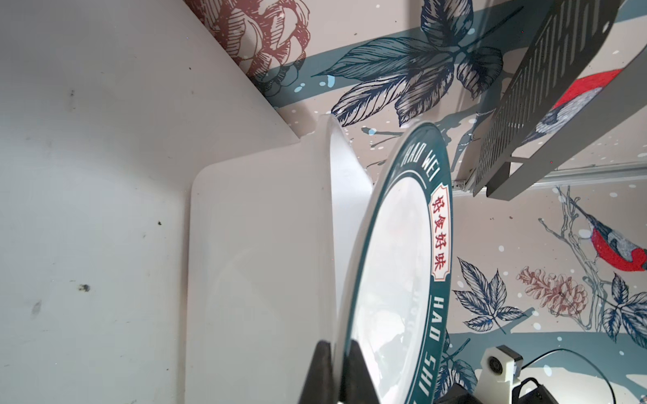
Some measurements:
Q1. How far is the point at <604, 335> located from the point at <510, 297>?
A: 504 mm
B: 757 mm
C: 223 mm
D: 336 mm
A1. C

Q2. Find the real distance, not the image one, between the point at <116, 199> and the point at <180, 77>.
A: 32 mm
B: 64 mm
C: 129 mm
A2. C

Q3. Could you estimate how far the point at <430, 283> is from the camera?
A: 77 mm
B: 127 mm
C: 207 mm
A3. C

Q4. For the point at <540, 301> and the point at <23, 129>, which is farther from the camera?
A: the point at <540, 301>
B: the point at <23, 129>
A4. A

